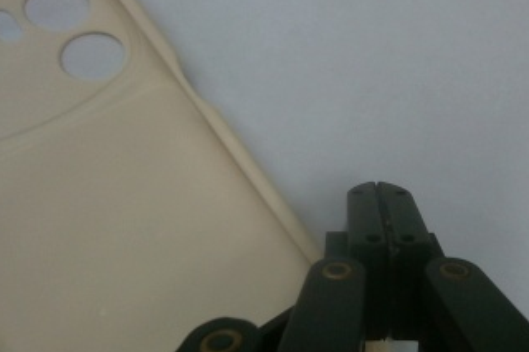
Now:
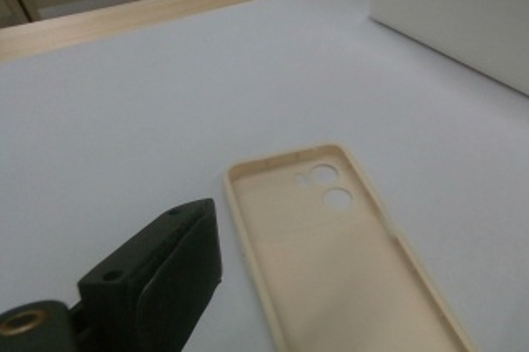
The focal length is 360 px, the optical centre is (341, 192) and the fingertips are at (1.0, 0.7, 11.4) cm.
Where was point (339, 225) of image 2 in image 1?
[101, 109]
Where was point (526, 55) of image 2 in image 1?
out of view
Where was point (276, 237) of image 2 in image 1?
out of view
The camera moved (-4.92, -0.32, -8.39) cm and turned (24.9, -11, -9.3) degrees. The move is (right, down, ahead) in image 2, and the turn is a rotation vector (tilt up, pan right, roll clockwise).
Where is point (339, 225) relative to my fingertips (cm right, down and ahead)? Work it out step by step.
In image 1: (101, 109)
Lens distortion: small
Without the rotation = (101, 109) rotated by (-24.9, 11, 9.3) degrees = (197, 240)
Disparity in x = 197 - 339 = -142 px
Pixels from centre = 197 - 341 = -144 px
Depth = (focal length × move right - pixels from centre × move ahead) / disparity = (360 × (-4.92) - (-144) × (-8.39)) / (-142) = (-1771.2 - 1208.16) / (-142) = -2979.36 / (-142) = 21.0 cm
Right of the camera = (x - centre x) × depth / focal length = (339 - 341) × 21.0 / 360 = -0.1 cm
Down from the camera = (y - centre y) × depth / focal length = (225 - 192) × 21.0 / 360 = 1.9 cm
From the fingertips = (right, down, depth) - fingertips = (-0.1, 1.9, 21.0) - (1.0, 0.7, 11.4) = (-1.1, 1.2, 9.6) cm
Would closing now pinch that exact spot? no
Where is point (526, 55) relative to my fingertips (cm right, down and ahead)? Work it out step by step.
In image 1: out of view, so can't triangulate
Depth ≈ 30.0 cm
Right of the camera ≈ 15.6 cm
Down from the camera ≈ -11.5 cm
From the fingertips = (right, down, depth) - fingertips = (15.6, -11.5, 30.0) - (1.0, 0.7, 11.4) = (14.6, -12.2, 18.6) cm
Would closing now pinch that exact spot? no
